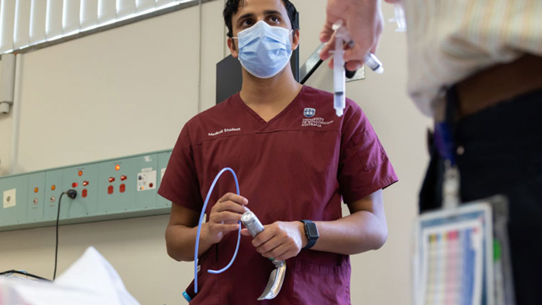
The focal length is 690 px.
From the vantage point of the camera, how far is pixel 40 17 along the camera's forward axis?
415 centimetres

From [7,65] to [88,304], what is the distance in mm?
3844

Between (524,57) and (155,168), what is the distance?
276 centimetres

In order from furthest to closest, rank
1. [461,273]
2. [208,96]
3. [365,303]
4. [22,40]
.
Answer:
[22,40] → [208,96] → [365,303] → [461,273]

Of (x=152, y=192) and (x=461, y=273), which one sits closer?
(x=461, y=273)

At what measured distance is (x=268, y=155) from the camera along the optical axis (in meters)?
1.93

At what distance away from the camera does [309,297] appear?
1.79 metres

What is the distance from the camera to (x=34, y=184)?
375 centimetres

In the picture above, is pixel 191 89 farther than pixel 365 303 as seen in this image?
Yes

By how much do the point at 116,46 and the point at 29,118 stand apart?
28.4 inches

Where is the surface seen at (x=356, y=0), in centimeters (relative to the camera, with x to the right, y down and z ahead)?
(13, -24, 110)

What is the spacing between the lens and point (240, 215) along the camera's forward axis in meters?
1.70

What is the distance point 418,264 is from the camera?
0.72 meters

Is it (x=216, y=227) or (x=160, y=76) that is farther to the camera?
(x=160, y=76)

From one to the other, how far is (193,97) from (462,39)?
9.38ft

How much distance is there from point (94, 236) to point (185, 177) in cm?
174

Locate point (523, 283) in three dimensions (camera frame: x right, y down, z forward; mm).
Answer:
(236, 123, 671)

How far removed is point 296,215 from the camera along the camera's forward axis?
1866 mm

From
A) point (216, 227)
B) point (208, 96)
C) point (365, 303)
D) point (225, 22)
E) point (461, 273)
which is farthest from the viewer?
point (208, 96)

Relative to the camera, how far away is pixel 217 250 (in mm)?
1911

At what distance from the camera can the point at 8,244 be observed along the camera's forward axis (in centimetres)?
390

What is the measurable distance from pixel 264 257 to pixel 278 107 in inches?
18.2

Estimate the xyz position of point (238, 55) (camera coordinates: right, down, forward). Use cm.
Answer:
(-10, -29, 209)
